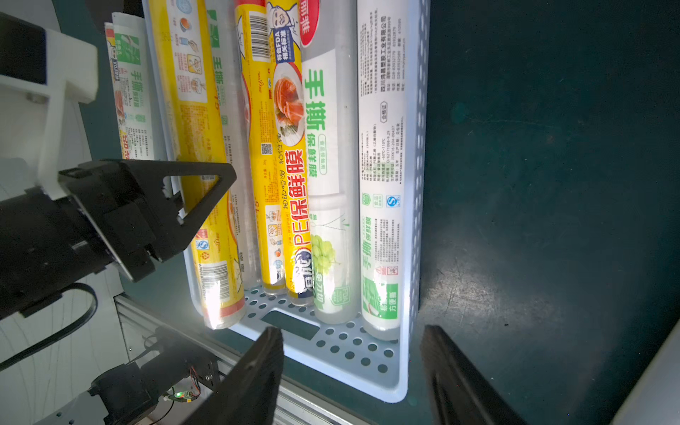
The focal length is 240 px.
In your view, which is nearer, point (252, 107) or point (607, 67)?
point (607, 67)

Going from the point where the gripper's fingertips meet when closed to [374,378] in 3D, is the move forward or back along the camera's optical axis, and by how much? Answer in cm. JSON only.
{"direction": "forward", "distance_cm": 9.2}

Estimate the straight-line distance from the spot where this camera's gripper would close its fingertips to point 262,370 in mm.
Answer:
35

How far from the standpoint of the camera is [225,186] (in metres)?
0.202

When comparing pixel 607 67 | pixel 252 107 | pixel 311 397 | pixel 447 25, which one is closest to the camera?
pixel 607 67

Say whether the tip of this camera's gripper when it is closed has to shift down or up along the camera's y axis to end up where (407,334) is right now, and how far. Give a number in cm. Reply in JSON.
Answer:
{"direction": "down", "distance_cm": 2.8}

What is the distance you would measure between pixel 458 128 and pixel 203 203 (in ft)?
0.707

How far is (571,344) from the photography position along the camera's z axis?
7.55 inches

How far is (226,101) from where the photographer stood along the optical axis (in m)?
0.243

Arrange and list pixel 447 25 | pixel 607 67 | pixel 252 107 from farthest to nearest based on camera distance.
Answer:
1. pixel 252 107
2. pixel 447 25
3. pixel 607 67

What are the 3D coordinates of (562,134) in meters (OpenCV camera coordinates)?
(0.159, -0.050, 0.172)

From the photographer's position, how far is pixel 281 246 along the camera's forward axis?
0.884 feet

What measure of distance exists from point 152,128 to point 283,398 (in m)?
0.424

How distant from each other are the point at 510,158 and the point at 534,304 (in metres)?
0.116

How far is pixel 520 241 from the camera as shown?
7.67 inches

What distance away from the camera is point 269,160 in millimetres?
251

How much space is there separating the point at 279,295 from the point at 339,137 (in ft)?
0.607

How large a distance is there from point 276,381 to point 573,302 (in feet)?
0.746

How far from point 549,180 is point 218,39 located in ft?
1.018

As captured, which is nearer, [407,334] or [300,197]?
[407,334]

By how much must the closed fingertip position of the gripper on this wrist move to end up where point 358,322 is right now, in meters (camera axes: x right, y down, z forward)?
(0.011, 0.052, 0.139)

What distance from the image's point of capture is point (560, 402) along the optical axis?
0.664ft

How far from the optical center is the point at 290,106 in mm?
222

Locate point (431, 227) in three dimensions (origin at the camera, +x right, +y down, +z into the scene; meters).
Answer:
(0.084, 0.016, 0.224)

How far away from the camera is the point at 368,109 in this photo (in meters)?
0.180

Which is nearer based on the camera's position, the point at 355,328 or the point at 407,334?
the point at 407,334

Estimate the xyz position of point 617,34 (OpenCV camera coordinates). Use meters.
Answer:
(0.176, -0.104, 0.152)
